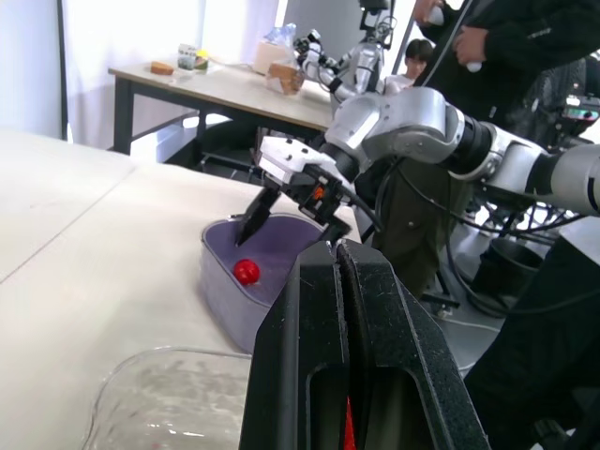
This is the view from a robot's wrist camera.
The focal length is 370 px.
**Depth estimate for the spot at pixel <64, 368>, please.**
The camera sees the spot at pixel <64, 368> at a depth of 0.290 meters.

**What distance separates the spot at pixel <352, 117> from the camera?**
The spot at pixel <352, 117> sits 0.362 meters from the camera.

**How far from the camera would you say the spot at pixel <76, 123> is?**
The spot at pixel <76, 123> appears at a camera distance of 1.110 meters.

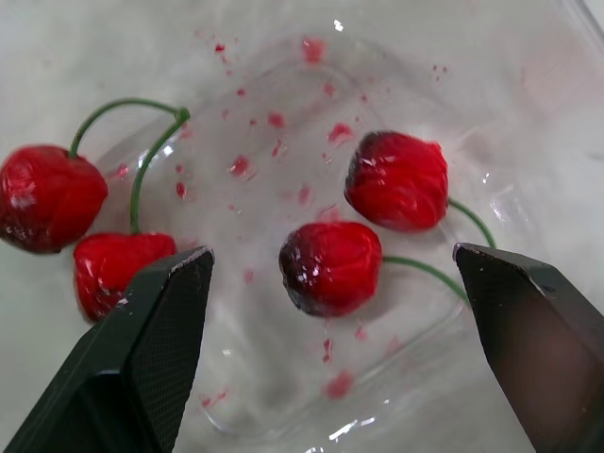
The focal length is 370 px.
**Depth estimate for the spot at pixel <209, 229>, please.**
The camera sees the spot at pixel <209, 229> at a depth of 0.124 meters.

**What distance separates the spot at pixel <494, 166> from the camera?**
The spot at pixel <494, 166> sits 0.121 meters from the camera.

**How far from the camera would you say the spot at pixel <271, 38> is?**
The spot at pixel <271, 38> appears at a camera distance of 0.126 meters.

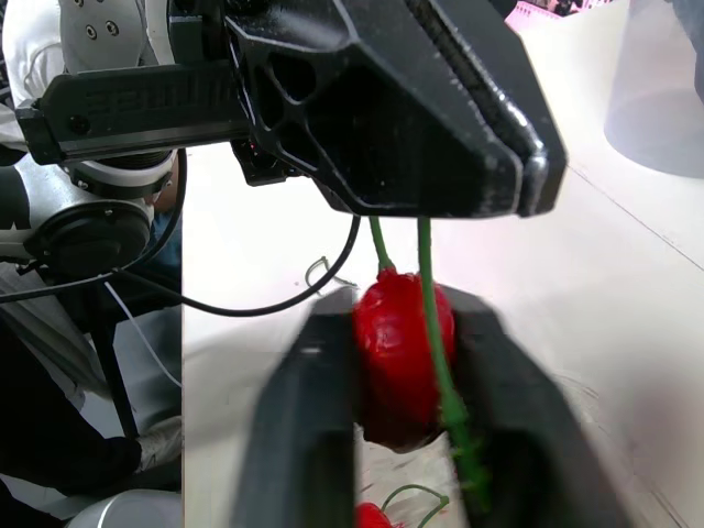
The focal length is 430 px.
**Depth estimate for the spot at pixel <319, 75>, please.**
The camera sees the spot at pixel <319, 75> at a depth of 0.061 meters.

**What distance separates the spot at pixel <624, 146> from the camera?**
The spot at pixel <624, 146> sits 0.412 meters from the camera.

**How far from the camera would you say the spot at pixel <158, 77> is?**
The spot at pixel <158, 77> appears at a camera distance of 0.103 meters.

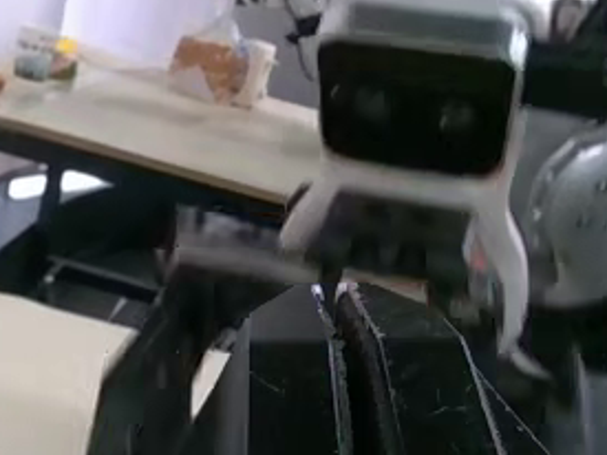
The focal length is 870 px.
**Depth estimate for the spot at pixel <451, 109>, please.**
The camera sees the spot at pixel <451, 109> at a depth of 0.185 meters.

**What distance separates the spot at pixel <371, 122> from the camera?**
The spot at pixel <371, 122> sits 0.193 meters from the camera.

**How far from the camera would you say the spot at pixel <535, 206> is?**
The spot at pixel <535, 206> appears at a camera distance of 0.305 meters.

